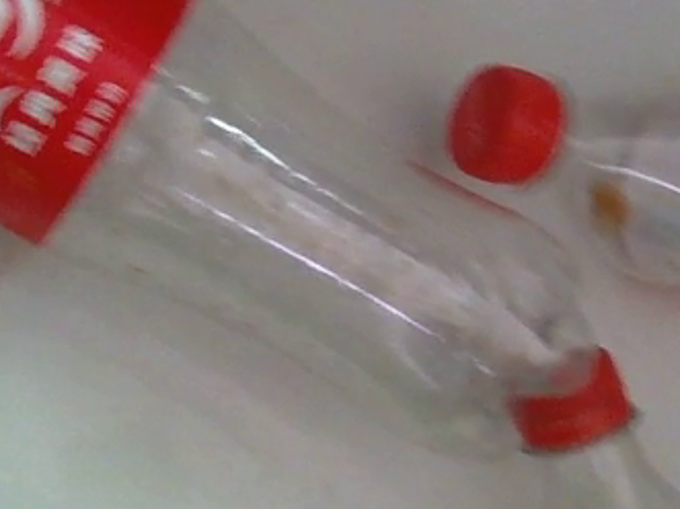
Between the spot at pixel x=60, y=292 and the spot at pixel x=430, y=395, how far is it? (in meters) Tell me briefly.
0.090 m or so.
Between the spot at pixel x=25, y=421 and the spot at pixel x=450, y=450, how far is it? (in meters) Tell me briefly.
0.106 m or so.
Between the spot at pixel x=524, y=19 and the spot at pixel x=66, y=120, how far is it? (in meters) Tell me briefly.
0.175 m or so.
I want to know how far the spot at pixel x=122, y=210 is from the camera. (in meters) Tell me briefly.
About 0.147 m.
From where the camera sits, does the spot at pixel x=66, y=120 lie nearer than the spot at pixel x=25, y=421? Yes or no?
yes
What's farther from the viewpoint: the spot at pixel x=450, y=450 or the spot at pixel x=524, y=19? Tell me briefly.
The spot at pixel x=524, y=19, by depth.
